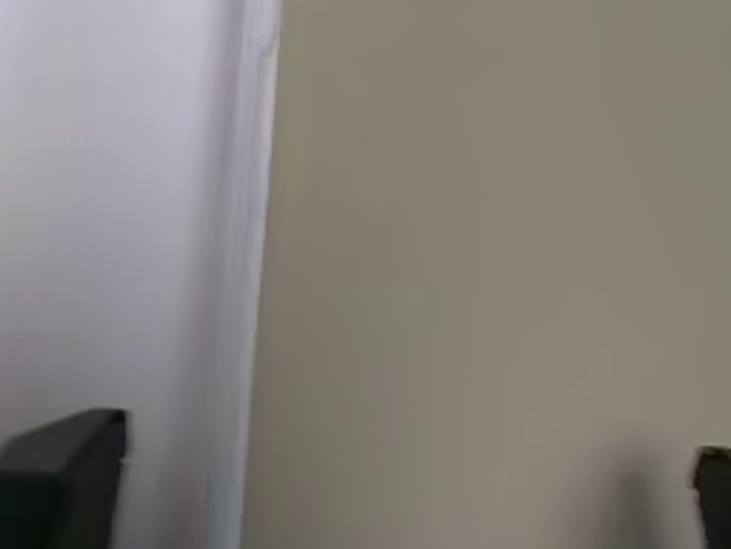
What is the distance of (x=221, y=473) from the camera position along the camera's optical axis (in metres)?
0.124

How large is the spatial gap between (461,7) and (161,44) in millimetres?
40

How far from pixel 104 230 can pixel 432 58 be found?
48mm

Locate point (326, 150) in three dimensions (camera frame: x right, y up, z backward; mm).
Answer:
(-5, 15, -143)

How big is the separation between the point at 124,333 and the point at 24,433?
2.0 centimetres

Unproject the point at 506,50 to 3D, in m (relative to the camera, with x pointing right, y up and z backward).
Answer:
(0.018, 0.029, -0.152)

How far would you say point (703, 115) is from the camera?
0.153 metres

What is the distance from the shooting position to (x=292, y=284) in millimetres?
135

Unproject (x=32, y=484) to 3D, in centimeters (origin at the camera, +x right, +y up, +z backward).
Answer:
(-3.0, -1.9, -9.9)

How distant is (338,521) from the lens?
12.4 cm

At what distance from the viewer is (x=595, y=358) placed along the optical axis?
136 millimetres

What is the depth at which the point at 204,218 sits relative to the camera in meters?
0.135

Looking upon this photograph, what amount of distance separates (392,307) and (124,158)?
37mm

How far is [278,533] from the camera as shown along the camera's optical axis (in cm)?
12.3

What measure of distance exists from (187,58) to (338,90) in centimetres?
1.9

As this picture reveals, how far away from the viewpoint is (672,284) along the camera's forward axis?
0.142 metres

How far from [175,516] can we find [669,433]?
5.9 centimetres

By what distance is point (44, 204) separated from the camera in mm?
134
